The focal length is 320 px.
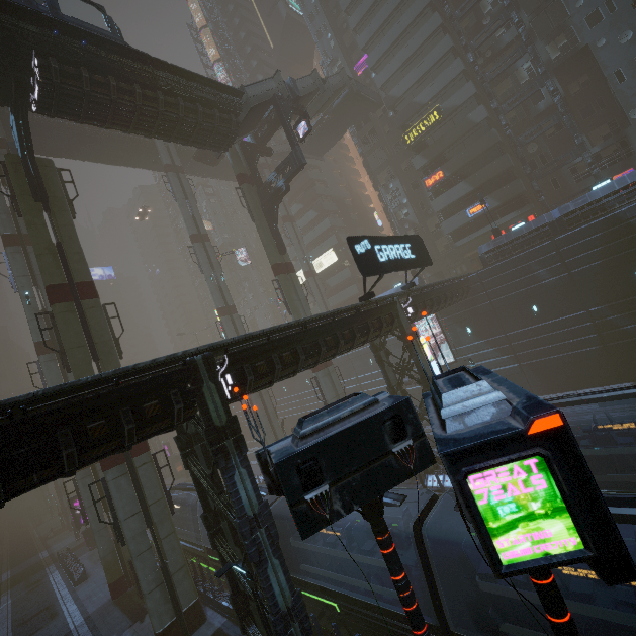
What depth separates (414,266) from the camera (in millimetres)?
17956

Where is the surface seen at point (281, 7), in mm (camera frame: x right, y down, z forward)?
(-6368, -54318, 56557)

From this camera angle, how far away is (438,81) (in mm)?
37064

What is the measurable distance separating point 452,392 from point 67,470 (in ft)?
29.9

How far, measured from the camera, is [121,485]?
16278mm

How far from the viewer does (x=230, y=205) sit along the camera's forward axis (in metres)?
77.2

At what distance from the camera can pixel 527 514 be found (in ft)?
9.68

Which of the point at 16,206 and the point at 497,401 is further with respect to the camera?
the point at 16,206

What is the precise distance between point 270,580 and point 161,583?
9.92m

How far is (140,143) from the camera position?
38223 millimetres

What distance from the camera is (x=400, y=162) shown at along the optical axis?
44763mm

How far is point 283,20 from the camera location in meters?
56.8

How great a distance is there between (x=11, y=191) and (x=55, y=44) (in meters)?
7.76

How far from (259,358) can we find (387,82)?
1739 inches

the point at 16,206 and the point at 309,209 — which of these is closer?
the point at 16,206

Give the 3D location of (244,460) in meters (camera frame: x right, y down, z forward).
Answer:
(-2.47, 4.77, 10.84)

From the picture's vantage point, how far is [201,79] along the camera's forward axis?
69.5 feet

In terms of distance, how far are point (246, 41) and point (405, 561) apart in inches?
3073

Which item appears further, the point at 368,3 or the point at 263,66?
the point at 263,66

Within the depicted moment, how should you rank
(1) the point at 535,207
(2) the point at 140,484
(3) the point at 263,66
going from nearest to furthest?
(2) the point at 140,484, (1) the point at 535,207, (3) the point at 263,66

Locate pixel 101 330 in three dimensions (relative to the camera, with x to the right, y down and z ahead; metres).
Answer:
(-12.03, 0.68, 18.00)

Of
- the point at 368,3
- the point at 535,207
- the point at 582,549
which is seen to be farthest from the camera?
the point at 368,3

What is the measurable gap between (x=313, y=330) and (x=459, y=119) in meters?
36.1
